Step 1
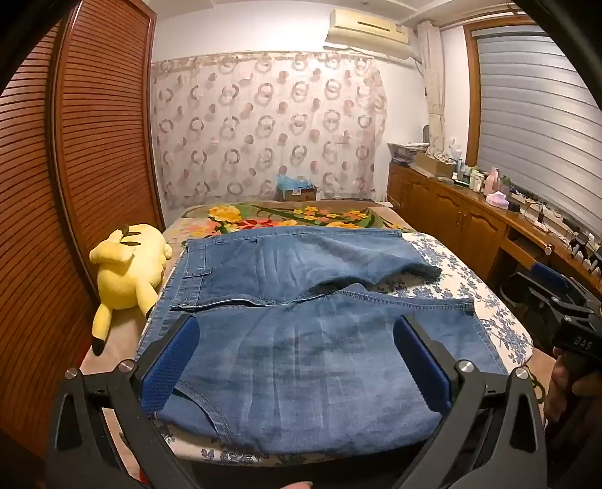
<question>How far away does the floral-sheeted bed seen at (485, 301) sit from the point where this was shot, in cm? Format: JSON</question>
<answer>{"estimate_cm": 35}</answer>
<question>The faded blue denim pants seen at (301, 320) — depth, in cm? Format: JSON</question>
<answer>{"estimate_cm": 29}</answer>
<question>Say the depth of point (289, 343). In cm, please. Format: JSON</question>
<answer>{"estimate_cm": 26}</answer>
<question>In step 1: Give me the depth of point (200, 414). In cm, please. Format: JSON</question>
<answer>{"estimate_cm": 19}</answer>
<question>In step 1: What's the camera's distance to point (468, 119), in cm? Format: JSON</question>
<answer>{"estimate_cm": 137}</answer>
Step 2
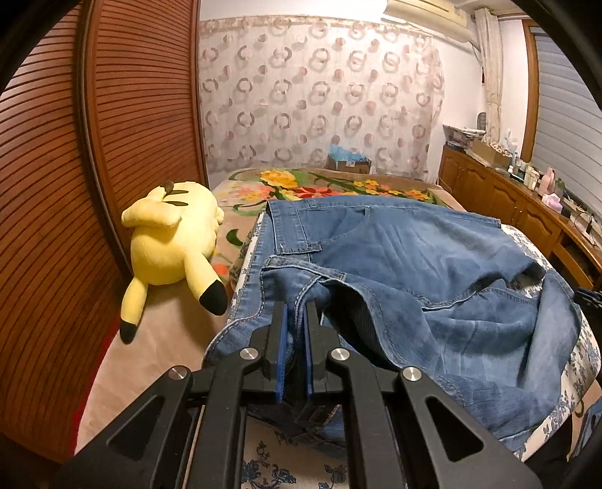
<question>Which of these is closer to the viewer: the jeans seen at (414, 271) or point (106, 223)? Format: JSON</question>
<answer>{"estimate": "jeans seen at (414, 271)"}</answer>
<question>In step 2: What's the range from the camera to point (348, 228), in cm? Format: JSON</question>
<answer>{"estimate_cm": 35}</answer>
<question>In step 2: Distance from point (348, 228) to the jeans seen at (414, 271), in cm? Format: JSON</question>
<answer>{"estimate_cm": 12}</answer>
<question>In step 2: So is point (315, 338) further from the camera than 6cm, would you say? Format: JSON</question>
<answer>{"estimate": true}</answer>
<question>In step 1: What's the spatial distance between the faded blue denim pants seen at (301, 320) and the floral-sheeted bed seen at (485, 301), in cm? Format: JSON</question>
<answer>{"estimate_cm": 39}</answer>
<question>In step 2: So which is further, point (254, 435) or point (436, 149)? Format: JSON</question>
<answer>{"estimate": "point (436, 149)"}</answer>
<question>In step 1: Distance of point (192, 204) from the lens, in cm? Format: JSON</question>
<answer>{"estimate_cm": 214}</answer>
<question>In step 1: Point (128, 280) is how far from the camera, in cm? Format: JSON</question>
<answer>{"estimate_cm": 53}</answer>
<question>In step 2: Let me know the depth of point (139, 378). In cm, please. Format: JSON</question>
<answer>{"estimate_cm": 34}</answer>
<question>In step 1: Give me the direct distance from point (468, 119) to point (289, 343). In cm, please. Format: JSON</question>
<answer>{"estimate_cm": 228}</answer>
